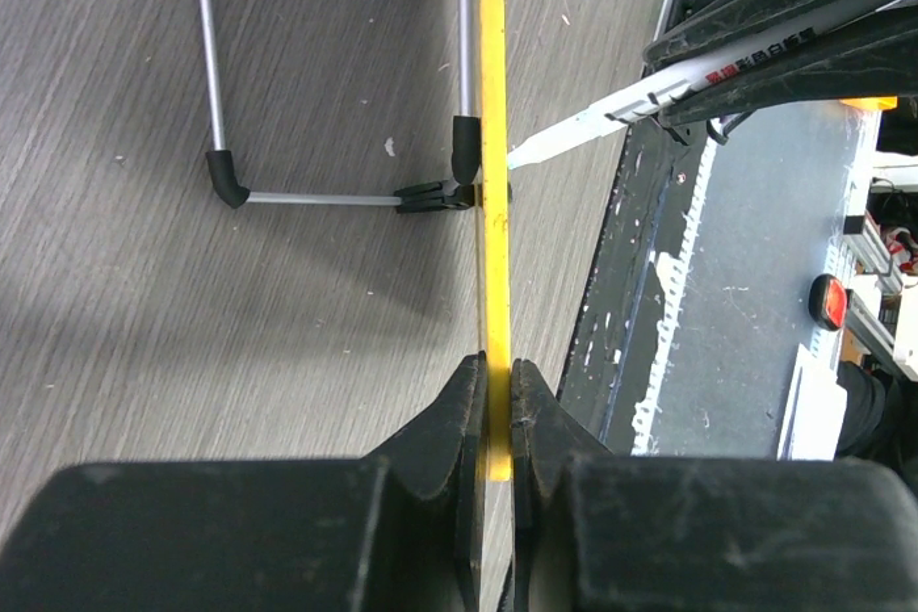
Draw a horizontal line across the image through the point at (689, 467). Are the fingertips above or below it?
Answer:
Above
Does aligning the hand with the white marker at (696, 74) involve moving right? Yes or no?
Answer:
Yes
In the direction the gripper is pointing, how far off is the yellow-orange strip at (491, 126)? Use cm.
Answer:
3.1
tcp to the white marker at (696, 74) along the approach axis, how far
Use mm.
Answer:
67
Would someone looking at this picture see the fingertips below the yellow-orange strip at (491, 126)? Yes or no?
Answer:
Yes
